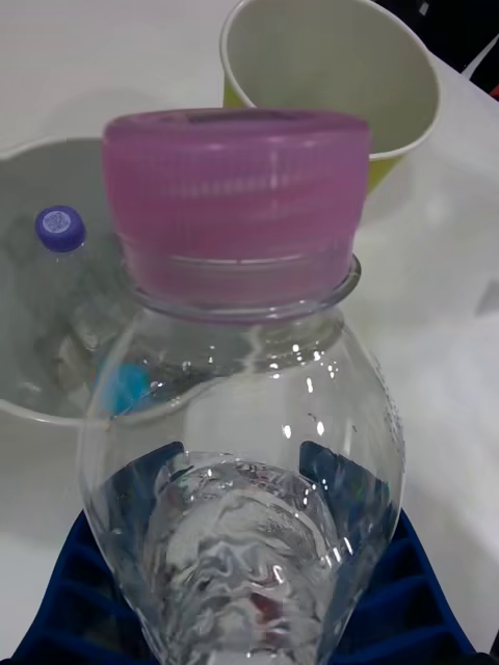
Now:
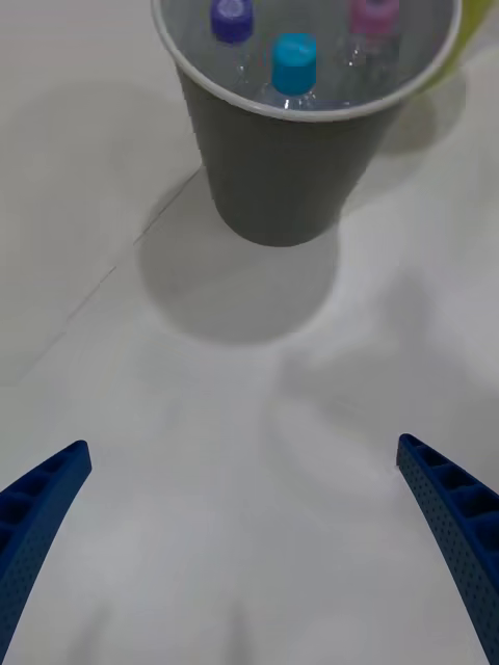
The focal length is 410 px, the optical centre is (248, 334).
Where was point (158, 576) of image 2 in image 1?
out of view
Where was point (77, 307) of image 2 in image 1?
out of view
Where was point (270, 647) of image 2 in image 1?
out of view
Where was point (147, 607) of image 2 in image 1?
out of view
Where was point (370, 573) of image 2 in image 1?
out of view
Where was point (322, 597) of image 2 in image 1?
out of view
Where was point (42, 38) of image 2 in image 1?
out of view
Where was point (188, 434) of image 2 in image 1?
out of view
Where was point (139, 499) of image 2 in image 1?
out of view
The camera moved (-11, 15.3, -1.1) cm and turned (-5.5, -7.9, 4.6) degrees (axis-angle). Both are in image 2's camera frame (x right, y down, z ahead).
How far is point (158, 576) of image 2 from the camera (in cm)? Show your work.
Match in image 1: out of view, so can't triangulate
Depth ≈ 38.2 cm
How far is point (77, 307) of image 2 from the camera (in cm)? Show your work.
Match in image 1: out of view, so can't triangulate
Depth ≈ 44.1 cm
